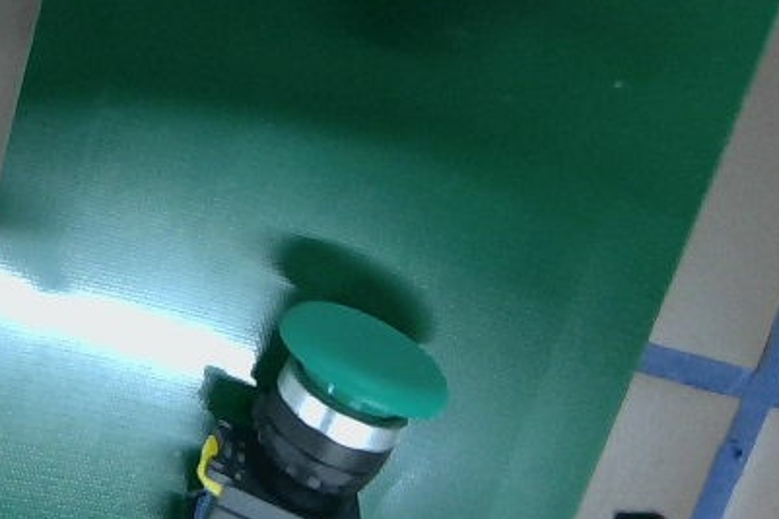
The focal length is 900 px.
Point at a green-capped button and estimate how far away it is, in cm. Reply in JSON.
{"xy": [362, 362], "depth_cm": 18.3}
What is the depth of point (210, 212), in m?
0.201
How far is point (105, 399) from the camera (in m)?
0.209
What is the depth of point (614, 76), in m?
0.193
